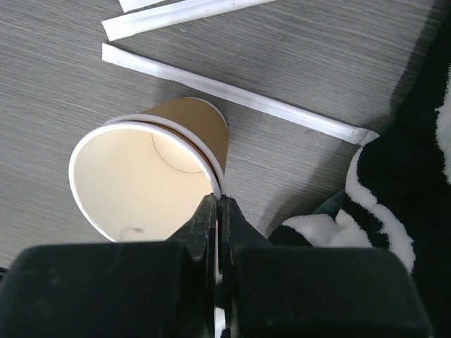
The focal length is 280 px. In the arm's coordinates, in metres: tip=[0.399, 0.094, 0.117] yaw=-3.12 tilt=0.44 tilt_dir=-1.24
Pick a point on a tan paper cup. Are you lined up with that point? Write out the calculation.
Tan paper cup: at (140, 183)
Spot straight below the gripper: (240, 138)
Error right in the picture ≈ -0.060 m
Error up in the picture ≈ -0.010 m
Picture right, in the arm's axes = (cos(yaw), sin(yaw)) = (cos(-3.12), sin(-3.12)) = (-1.000, -0.022)
Picture up, in the arm's axes = (-sin(yaw), cos(yaw)) = (0.022, -1.000)
Move = error right * picture right + error up * picture up = -0.060 * (-1.000, -0.022) + (-0.010) * (0.022, -1.000) = (0.060, 0.011) m
Target = tip + move = (0.399, 0.094) + (0.060, 0.011) = (0.459, 0.105) m
Length of the move = sqrt(0.060^2 + 0.011^2) = 0.061 m
Lined up (within 0.02 m)? 0.061 >= 0.02, so no
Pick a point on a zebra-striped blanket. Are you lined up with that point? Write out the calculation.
Zebra-striped blanket: at (402, 226)
Spot straight below the gripper: (240, 138)
Error right in the picture ≈ 0.109 m
Error up in the picture ≈ -0.023 m
Picture right, in the arm's axes = (cos(yaw), sin(yaw)) = (cos(-3.12), sin(-3.12)) = (-1.000, -0.022)
Picture up, in the arm's axes = (-sin(yaw), cos(yaw)) = (0.022, -1.000)
Move = error right * picture right + error up * picture up = 0.109 * (-1.000, -0.022) + (-0.023) * (0.022, -1.000) = (-0.110, 0.021) m
Target = tip + move = (0.399, 0.094) + (-0.110, 0.021) = (0.289, 0.115) m
Length of the move = sqrt((-0.110)^2 + 0.021^2) = 0.112 m
Lined up (within 0.02 m)? 0.112 >= 0.02, so no
